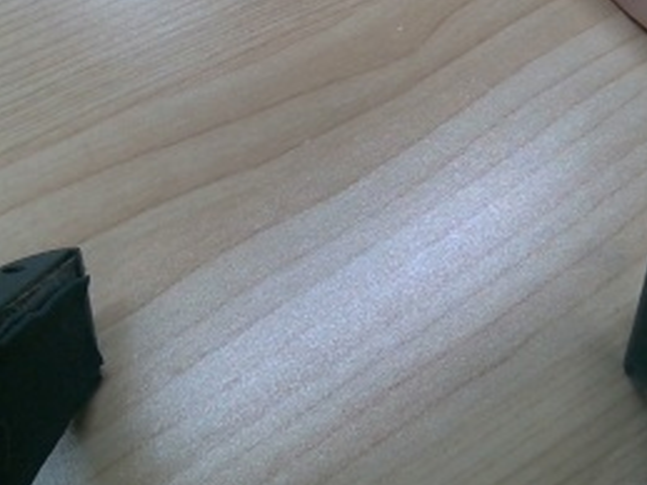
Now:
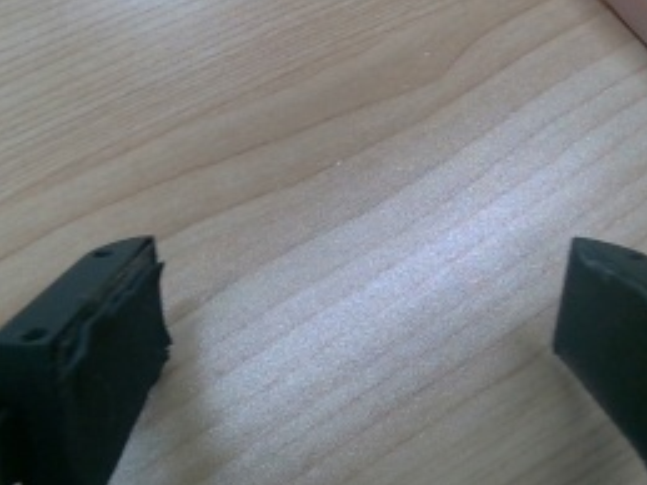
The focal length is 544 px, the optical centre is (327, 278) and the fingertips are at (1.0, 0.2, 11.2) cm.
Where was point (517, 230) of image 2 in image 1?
[499, 211]
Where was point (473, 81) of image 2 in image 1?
[449, 55]
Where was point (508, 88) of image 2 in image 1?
[486, 63]
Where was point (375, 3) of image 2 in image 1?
out of view
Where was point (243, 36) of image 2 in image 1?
[203, 10]
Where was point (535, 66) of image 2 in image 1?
[515, 39]
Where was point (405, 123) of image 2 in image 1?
[378, 100]
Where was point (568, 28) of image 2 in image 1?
[548, 1]
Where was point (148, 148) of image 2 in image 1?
[99, 129]
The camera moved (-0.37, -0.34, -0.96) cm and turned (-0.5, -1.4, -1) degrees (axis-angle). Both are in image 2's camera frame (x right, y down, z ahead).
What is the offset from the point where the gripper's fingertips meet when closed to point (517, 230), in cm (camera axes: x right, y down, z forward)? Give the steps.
Same point in image 1: (499, 211)
Lens distortion: small
Corrected for the turn = (499, 211) rotated by (0.5, 1.4, 1) degrees = (515, 209)
Parallax in y = 209 - 230 = -21 px
Pixels from centre = 209 - 278 = -69 px
Depth = (focal length · move down - pixels from centre · move ahead) / parallax = (544 · (-0.34) - (-69) · (-0.96)) / (-21) = (-184.96 - 66.24) / (-21) = -251.2 / (-21) = 12.0 cm
Right of the camera = (x - centre x) · depth / focal length = (517 - 327) · 12.0 / 544 = 4.2 cm
Down from the camera = (y - centre y) · depth / focal length = (230 - 278) · 12.0 / 544 = -1.1 cm
Offset = (right, down, depth) - fingertips = (4.2, -1.1, 12.0) - (1.0, 0.2, 11.2) = (3.2, -1.3, 0.8) cm
Between the fingers? maybe
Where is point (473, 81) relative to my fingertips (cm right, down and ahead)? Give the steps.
Same point in image 1: (449, 55)
Lens distortion: small
Corrected for the turn = (449, 55) rotated by (0.5, 1.4, 1) degrees = (467, 50)
Parallax in y = 50 - 81 = -31 px
Pixels from centre = 50 - 278 = -228 px
Depth = (focal length · move down - pixels from centre · move ahead) / parallax = (544 · (-0.34) - (-228) · (-0.96)) / (-31) = (-184.96 - 218.88) / (-31) = -403.84 / (-31) = 13.0 cm
Right of the camera = (x - centre x) · depth / focal length = (473 - 327) · 13.0 / 544 = 3.5 cm
Down from the camera = (y - centre y) · depth / focal length = (81 - 278) · 13.0 / 544 = -4.7 cm
Offset = (right, down, depth) - fingertips = (3.5, -4.7, 13.0) - (1.0, 0.2, 11.2) = (2.5, -4.9, 1.8) cm
Between the fingers? no
